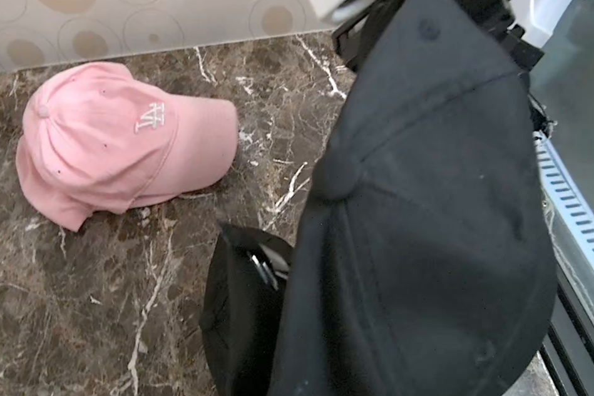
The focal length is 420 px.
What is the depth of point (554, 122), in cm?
56.9
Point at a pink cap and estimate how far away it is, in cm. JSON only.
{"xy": [119, 146], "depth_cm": 49.1}
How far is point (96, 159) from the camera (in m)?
0.48
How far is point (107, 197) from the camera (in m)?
0.48
